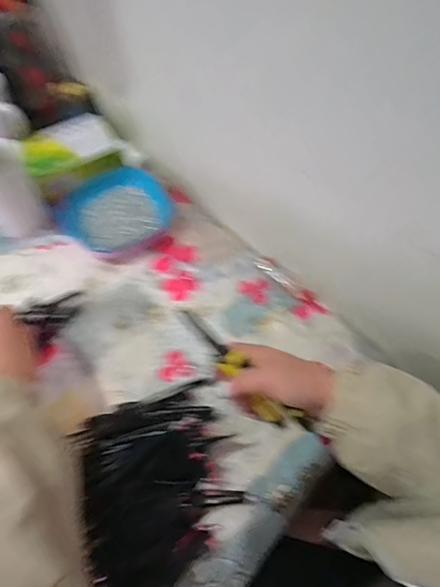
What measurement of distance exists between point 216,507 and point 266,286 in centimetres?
27.6

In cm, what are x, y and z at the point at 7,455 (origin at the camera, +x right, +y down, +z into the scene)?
(-15.5, 11.8, 30.7)

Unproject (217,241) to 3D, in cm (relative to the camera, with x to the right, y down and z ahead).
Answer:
(-0.4, -7.4, 59.4)

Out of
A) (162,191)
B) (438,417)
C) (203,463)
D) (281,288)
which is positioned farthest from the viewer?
(162,191)

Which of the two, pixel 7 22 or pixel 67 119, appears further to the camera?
pixel 67 119

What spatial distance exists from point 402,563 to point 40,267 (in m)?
0.53

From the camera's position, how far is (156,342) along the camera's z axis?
0.53 m

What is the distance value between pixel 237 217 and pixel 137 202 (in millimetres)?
161

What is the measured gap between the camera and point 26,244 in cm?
60.9

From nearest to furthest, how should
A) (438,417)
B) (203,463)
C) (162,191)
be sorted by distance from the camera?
(438,417)
(203,463)
(162,191)

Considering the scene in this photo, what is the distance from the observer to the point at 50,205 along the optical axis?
616mm

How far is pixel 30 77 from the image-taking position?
635mm

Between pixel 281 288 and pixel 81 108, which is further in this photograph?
pixel 81 108

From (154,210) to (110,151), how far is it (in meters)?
0.13

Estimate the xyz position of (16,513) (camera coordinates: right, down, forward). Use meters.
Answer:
(-0.138, 0.149, 0.284)

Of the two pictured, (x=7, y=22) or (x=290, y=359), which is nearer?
(x=290, y=359)

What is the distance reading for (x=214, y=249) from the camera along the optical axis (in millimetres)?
588

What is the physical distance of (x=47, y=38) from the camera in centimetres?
63.6

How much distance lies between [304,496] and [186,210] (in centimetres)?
40.9

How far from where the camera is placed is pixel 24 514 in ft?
0.94

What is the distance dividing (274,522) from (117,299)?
330 mm

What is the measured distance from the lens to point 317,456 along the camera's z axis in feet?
1.49

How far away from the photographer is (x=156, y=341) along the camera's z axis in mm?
532
